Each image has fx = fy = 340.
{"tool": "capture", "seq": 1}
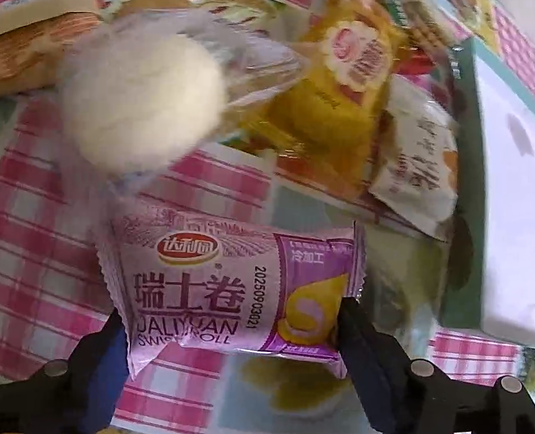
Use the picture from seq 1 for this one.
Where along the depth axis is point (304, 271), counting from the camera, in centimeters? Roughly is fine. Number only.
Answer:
10
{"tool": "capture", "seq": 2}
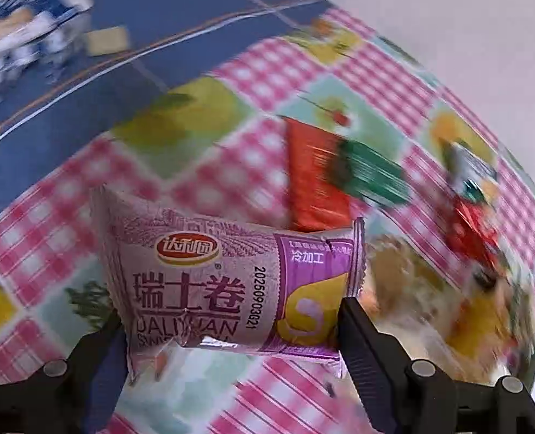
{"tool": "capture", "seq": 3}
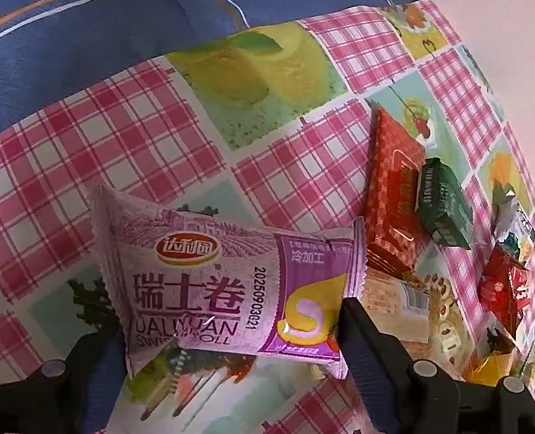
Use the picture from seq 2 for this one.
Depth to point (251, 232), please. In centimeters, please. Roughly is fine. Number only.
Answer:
10
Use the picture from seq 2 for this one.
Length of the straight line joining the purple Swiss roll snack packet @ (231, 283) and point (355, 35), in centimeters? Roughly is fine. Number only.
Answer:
44
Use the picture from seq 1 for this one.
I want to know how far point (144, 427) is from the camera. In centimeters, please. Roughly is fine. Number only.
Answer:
11
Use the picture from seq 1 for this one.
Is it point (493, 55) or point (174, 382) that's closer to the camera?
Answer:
point (174, 382)
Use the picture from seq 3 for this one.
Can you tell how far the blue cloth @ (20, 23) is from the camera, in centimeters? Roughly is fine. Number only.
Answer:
12
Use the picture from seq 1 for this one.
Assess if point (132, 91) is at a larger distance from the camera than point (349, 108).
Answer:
No
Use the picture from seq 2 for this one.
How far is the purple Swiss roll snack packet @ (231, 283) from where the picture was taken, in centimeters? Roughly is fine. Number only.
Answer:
9
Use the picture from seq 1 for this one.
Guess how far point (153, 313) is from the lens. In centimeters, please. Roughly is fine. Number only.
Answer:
9
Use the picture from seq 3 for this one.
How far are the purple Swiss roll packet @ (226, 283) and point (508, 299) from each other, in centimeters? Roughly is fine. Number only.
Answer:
26
